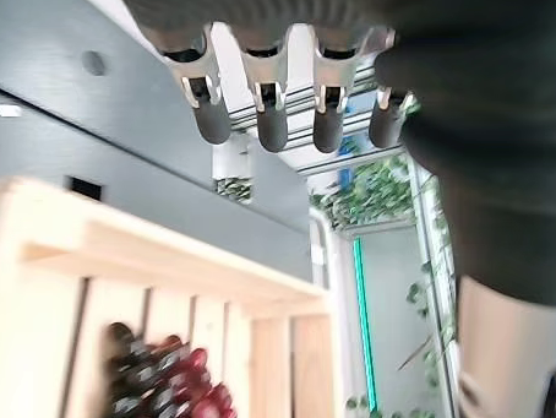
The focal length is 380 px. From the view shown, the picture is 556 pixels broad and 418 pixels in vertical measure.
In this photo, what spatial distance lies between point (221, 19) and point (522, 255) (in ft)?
0.25

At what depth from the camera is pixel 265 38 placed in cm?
13.4

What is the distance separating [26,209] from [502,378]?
8.12 inches

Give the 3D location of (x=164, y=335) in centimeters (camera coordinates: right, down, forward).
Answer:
(-9.4, 10.6, 32.2)

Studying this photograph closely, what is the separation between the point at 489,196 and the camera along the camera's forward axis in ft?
0.19

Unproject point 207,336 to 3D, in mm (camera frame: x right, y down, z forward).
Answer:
(-68, 124, 370)

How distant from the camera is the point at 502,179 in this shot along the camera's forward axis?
0.06 m

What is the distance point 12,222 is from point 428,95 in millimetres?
190

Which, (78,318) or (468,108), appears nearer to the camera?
(468,108)

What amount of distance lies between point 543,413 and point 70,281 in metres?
0.29

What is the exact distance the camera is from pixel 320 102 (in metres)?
0.17

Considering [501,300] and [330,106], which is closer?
[501,300]

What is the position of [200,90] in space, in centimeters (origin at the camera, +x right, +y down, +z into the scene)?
(-2.9, -4.5, 15.9)

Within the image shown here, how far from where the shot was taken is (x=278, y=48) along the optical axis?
0.15m

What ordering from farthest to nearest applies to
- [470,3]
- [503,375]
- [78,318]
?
[78,318] > [503,375] > [470,3]

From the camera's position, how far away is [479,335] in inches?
2.96

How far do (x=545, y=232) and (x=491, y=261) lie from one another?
11mm

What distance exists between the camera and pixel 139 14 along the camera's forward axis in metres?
0.10

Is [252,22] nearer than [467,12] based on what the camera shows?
No

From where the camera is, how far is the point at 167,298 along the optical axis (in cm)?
34.4

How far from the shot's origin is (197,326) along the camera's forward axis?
0.36 metres

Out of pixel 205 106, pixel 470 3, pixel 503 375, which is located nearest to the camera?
pixel 470 3

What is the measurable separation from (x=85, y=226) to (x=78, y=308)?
3.50 inches
